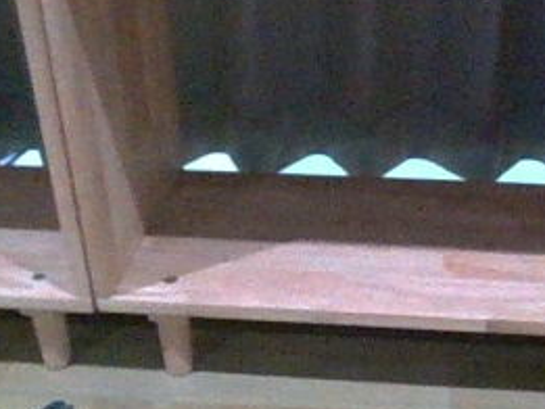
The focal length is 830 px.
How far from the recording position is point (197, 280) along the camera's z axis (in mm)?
900

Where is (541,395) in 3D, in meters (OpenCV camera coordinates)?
(0.274, 0.194, 0.817)

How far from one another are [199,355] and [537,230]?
40.7cm

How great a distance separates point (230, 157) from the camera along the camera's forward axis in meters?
1.07

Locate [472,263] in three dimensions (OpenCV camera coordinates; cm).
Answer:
(22.0, 6.5, 89.6)

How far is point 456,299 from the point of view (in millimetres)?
855

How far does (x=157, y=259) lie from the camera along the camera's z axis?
0.93 m

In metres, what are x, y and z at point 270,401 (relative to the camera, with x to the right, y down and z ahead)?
(-0.001, 0.201, 0.841)

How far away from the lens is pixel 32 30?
0.72 metres

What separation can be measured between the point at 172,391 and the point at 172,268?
0.14 metres

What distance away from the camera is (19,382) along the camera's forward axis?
87.0cm

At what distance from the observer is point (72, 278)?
2.920ft

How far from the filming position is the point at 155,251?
37.20 inches

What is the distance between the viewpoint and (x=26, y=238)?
3.151 feet
